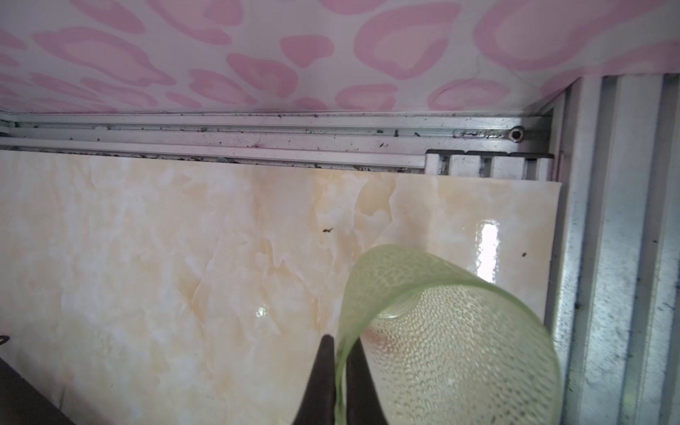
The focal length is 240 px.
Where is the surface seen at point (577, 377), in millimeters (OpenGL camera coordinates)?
(159, -101, -157)

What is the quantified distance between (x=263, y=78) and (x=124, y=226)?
8.39 inches

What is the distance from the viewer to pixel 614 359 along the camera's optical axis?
0.15 metres

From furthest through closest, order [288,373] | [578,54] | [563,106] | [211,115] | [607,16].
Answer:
1. [211,115]
2. [288,373]
3. [563,106]
4. [578,54]
5. [607,16]

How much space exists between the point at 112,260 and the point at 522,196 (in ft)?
1.28

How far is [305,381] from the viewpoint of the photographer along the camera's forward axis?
0.673ft

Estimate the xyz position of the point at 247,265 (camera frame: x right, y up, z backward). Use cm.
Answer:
(-8.2, -4.4, -21.8)

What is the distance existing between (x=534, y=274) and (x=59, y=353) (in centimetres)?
49.6

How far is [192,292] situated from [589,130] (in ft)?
1.12

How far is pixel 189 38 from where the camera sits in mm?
162

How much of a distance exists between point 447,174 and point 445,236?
0.158ft

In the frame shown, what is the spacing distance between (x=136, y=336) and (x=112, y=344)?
0.04 metres

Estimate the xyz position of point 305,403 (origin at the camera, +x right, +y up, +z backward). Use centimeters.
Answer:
(-0.9, -4.7, -6.3)

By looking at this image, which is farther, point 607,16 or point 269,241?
point 269,241

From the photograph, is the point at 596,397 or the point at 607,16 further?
the point at 596,397

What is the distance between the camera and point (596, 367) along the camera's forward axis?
0.15 metres

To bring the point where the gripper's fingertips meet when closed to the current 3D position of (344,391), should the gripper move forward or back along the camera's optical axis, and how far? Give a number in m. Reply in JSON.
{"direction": "back", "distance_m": 0.018}

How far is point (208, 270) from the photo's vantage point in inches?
9.02

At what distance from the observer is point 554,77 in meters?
0.16

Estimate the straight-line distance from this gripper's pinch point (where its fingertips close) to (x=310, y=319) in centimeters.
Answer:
11.6

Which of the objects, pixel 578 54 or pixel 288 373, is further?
pixel 288 373

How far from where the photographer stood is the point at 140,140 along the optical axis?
0.30 meters

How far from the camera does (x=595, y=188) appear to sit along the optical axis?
153 mm

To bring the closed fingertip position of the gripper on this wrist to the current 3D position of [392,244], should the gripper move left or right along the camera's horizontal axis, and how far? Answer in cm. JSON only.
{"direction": "right", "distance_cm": 4.3}

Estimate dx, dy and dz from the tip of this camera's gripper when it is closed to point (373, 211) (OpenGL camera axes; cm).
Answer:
(2.8, 5.2, -9.4)

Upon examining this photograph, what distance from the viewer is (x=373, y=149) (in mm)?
232

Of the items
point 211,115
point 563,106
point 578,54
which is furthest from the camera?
point 211,115
